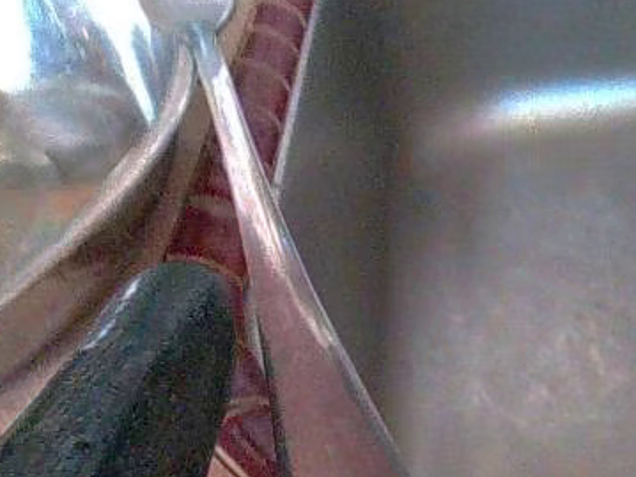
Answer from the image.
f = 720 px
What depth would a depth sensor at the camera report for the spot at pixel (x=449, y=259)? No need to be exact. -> 337mm
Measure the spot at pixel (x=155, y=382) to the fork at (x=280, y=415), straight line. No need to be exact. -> 28mm
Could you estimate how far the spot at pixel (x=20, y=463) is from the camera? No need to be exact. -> 66mm
